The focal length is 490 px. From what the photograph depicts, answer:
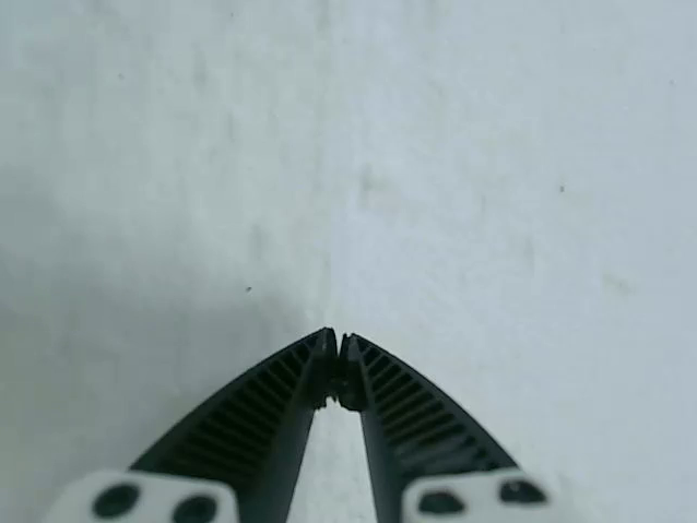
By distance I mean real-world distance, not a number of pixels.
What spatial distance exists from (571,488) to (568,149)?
5.31 inches

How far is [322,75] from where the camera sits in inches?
6.20

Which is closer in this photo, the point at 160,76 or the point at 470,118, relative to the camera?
the point at 160,76

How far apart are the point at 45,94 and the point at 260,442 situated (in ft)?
0.341

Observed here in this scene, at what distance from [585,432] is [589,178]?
0.338 feet

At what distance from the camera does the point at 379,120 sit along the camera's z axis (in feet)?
0.543

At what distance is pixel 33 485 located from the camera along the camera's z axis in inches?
4.89

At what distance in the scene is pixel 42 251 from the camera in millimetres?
126

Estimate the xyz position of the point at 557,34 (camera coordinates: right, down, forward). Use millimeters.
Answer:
(85, -92, 199)

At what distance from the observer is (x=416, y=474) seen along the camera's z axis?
0.272ft

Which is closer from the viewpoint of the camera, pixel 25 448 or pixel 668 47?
pixel 25 448

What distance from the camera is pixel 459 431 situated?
9.3 cm

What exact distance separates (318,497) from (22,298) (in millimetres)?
100

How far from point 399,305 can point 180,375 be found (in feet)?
0.234

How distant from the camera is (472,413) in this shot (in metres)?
0.176

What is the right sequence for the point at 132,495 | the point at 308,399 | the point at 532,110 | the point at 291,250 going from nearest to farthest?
the point at 132,495 → the point at 308,399 → the point at 291,250 → the point at 532,110

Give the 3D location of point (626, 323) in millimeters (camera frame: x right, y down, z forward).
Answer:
(117, 26, 205)

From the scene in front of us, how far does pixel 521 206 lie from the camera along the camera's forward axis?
0.622 ft

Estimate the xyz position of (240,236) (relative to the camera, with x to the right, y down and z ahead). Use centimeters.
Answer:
(-3.2, -0.7, 14.5)

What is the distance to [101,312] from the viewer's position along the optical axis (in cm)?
13.1

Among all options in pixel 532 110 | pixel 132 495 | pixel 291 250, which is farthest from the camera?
pixel 532 110

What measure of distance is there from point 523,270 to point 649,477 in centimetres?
10.9

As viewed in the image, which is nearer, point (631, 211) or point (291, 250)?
point (291, 250)
